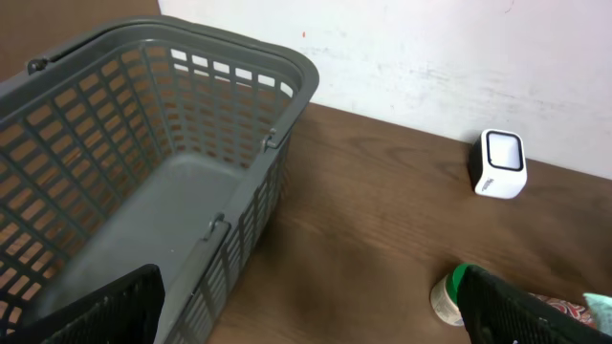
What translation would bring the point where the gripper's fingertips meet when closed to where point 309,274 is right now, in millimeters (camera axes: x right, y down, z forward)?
(3, 131, 403)

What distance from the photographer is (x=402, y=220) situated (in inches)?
22.74

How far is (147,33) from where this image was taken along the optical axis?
0.428 metres

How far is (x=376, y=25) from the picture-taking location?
60.3cm

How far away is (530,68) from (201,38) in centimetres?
58.6

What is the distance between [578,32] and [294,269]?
0.621 metres

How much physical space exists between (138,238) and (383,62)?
56.7 centimetres

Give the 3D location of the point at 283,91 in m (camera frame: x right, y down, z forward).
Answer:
(-0.033, -0.109, 0.419)

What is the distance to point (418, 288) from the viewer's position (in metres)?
0.500

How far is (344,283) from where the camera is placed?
0.495 metres

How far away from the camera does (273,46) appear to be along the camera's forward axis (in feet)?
1.327

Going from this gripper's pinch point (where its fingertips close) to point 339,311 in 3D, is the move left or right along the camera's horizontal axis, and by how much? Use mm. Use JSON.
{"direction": "right", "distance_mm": 49}

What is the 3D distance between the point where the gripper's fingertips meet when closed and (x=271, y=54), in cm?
36.0

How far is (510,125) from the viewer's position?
0.671 m

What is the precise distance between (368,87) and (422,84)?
11.4 centimetres

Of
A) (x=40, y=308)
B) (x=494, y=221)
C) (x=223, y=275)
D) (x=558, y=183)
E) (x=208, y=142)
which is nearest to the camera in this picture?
(x=223, y=275)

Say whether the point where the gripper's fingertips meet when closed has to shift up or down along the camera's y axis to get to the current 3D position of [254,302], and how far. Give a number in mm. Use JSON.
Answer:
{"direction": "down", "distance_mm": 161}

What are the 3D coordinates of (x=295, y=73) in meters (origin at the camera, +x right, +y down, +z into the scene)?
(-0.016, -0.123, 0.386)

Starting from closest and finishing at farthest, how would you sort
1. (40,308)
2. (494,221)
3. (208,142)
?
(40,308) < (208,142) < (494,221)

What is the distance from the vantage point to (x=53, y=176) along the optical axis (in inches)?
14.94

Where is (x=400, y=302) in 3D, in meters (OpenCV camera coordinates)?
(0.144, 0.204, 0.484)

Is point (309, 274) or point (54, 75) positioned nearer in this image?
point (54, 75)

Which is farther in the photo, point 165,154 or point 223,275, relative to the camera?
point 165,154

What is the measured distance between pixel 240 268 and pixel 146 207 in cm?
21.0

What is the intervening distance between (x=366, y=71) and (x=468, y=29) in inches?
8.04

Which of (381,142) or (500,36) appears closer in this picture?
(500,36)

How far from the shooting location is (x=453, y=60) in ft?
1.997
